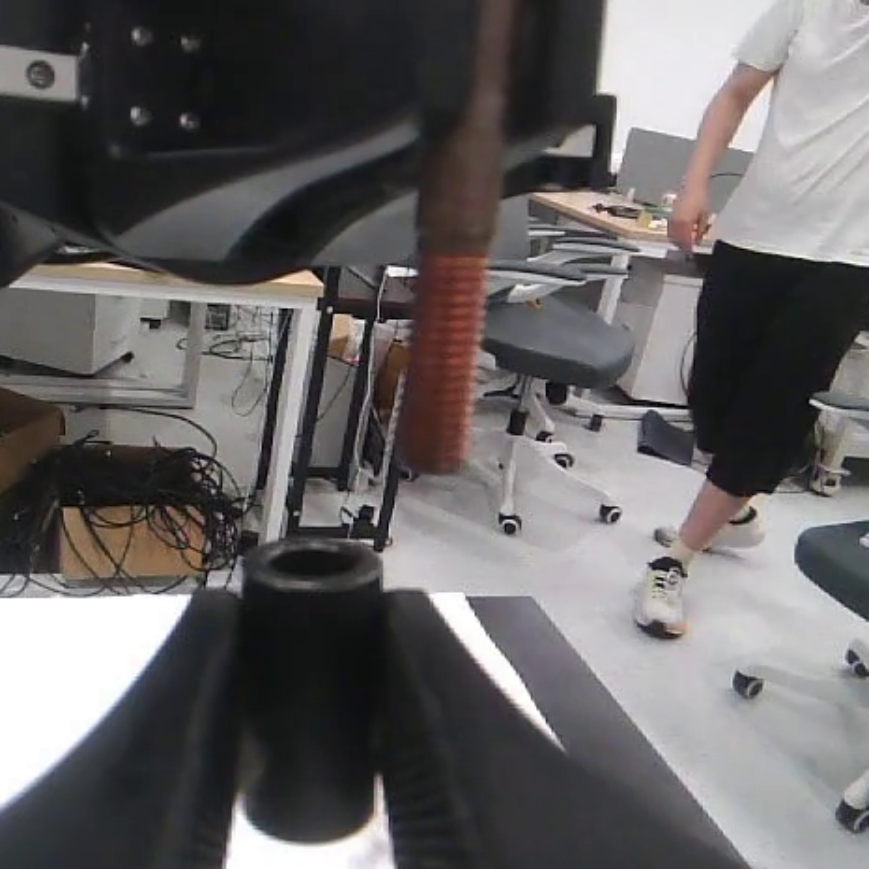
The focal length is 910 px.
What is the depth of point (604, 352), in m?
2.589
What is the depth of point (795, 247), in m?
2.044
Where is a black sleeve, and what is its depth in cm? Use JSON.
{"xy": [309, 711], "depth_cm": 10.6}
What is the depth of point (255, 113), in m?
0.130
